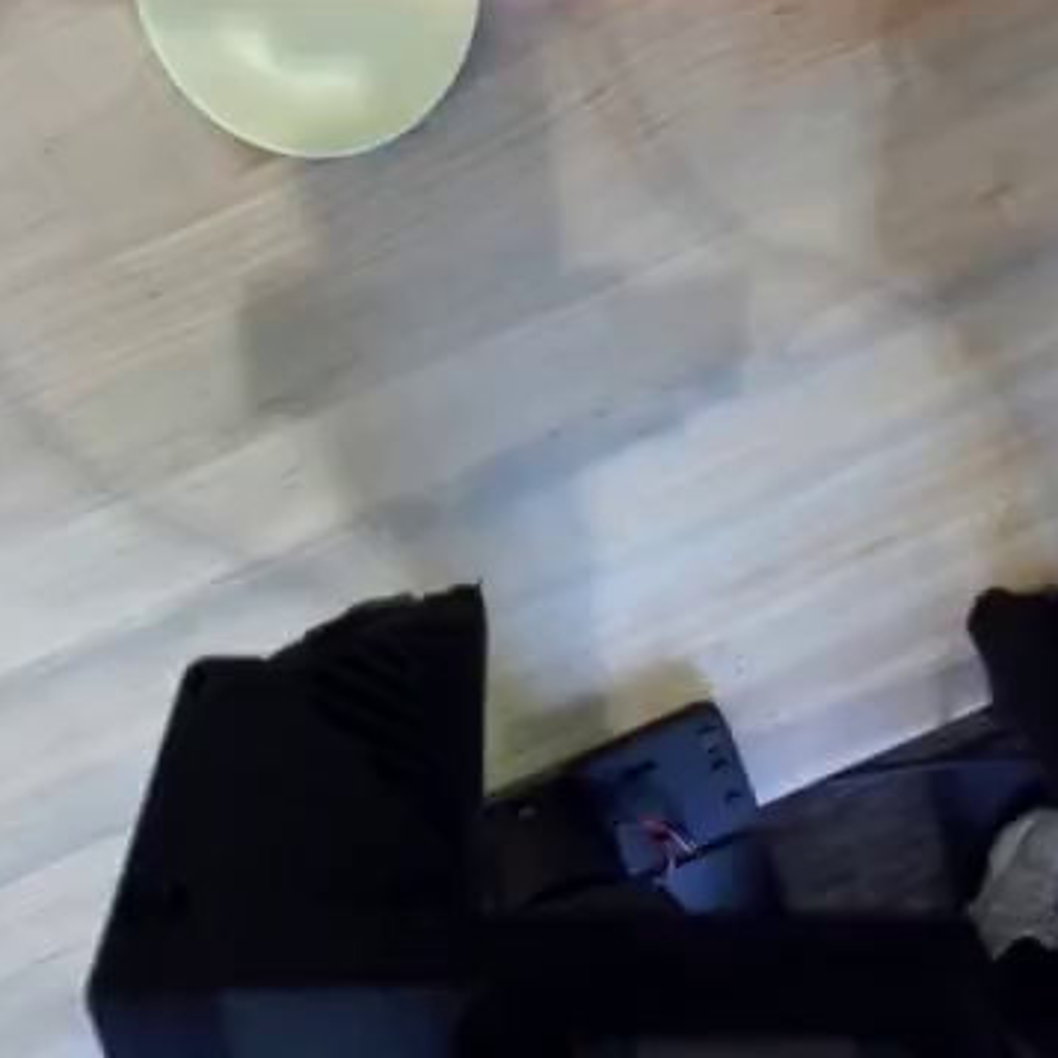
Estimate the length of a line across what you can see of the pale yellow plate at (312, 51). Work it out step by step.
Actual size ≈ 10.0 cm
Edges: (167, 75), (457, 75)
Size in pixels = 457 - 167 = 290 px
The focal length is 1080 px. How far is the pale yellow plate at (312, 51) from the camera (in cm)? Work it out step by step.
Depth = focal length · actual size / size in pixels = 1080 · 10.0 / 290 = 37.2 cm
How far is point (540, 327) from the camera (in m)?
0.426
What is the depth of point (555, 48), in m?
0.390
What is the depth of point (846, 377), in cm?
45.4
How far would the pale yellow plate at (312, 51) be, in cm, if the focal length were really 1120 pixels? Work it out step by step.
Depth = focal length · actual size / size in pixels = 1120 · 10.0 / 290 = 38.6 cm
